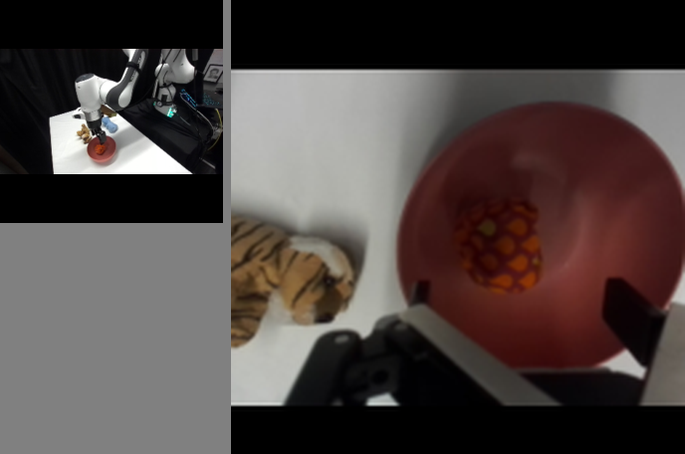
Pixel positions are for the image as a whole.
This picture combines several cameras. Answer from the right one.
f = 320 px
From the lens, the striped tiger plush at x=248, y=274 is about 19.7 cm away.
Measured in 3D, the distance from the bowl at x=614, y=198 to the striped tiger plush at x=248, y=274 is 24.1 cm.
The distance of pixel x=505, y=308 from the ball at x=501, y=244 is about 7.0 cm.
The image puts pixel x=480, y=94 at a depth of 22.4 cm.
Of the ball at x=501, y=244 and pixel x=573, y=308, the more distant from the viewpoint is pixel x=573, y=308.
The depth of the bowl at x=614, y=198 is 22.1 cm.
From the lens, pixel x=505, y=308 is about 24.5 cm away.
